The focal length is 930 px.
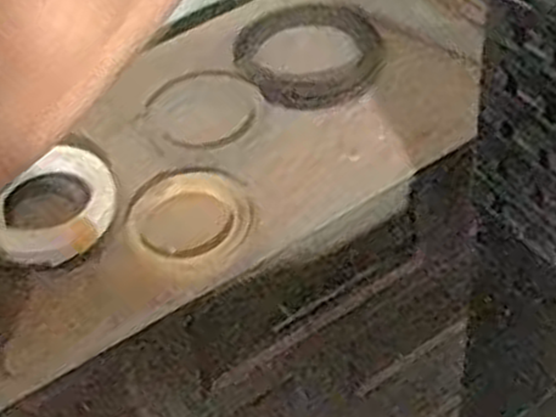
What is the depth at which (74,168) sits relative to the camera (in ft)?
3.50

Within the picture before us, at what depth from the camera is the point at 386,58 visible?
1188 millimetres

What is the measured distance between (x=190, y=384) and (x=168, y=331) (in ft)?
0.34

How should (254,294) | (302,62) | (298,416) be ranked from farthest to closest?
(298,416)
(302,62)
(254,294)

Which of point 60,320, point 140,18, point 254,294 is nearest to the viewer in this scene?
point 140,18

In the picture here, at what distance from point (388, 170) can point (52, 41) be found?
2.431 feet

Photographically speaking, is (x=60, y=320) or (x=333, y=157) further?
(x=333, y=157)

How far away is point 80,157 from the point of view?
3.522 ft

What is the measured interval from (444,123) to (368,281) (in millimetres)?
222

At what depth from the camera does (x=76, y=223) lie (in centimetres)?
100.1

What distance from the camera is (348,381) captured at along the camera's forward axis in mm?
1326

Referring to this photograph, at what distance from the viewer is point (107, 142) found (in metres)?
1.11

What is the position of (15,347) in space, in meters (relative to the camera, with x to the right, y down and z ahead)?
(-0.262, 0.138, 0.923)

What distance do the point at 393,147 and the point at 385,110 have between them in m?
0.06

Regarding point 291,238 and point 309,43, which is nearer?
point 291,238

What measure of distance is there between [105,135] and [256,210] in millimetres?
220

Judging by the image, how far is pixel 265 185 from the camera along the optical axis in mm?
1060

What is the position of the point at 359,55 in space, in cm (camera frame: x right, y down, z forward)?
(10.5, -19.8, 119.9)

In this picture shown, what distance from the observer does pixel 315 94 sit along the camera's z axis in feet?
3.81

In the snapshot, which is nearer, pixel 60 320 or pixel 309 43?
pixel 60 320

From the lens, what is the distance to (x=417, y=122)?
1108 millimetres

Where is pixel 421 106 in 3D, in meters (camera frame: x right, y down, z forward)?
(0.173, -0.123, 1.121)

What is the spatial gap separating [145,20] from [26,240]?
0.64m
